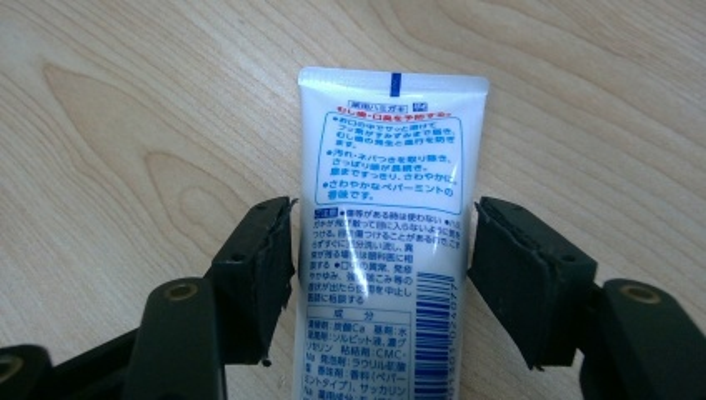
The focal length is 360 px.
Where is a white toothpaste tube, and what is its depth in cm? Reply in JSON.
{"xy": [392, 150], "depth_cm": 10.3}
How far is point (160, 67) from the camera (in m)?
0.133
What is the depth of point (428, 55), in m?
0.127
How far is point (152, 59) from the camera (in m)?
0.134
